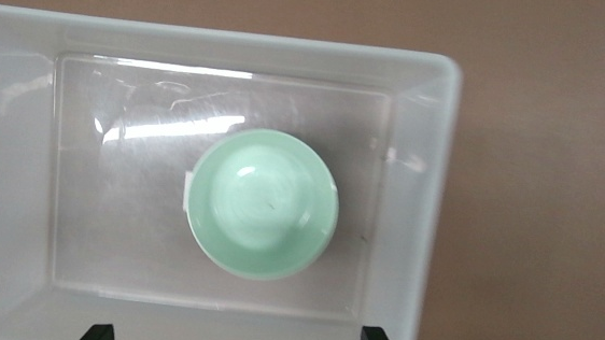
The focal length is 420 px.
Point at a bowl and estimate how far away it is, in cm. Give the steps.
Position in the image: (262, 202)
Edge pixels: (187, 204), (337, 204)
Apparent span = 337 − 187 = 150 px
Actual span ≈ 12.6 cm
Depth = focal length × actual span ÷ apparent span = 420 × 12.6 ÷ 150 = 35.3 cm
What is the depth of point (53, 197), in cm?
37.5
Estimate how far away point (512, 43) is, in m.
0.35
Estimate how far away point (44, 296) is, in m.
0.38
